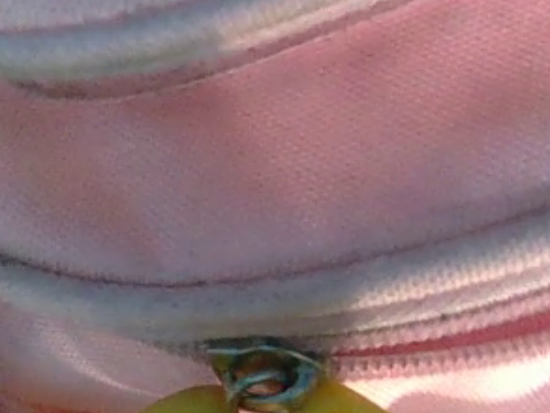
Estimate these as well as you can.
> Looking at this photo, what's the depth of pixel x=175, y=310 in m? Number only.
0.083
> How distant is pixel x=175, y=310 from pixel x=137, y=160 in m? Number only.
0.018
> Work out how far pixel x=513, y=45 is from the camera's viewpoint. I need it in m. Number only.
0.078
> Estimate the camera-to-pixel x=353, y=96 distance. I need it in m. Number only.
0.081
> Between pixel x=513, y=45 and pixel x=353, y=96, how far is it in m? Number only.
0.018
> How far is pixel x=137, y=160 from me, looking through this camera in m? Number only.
0.085
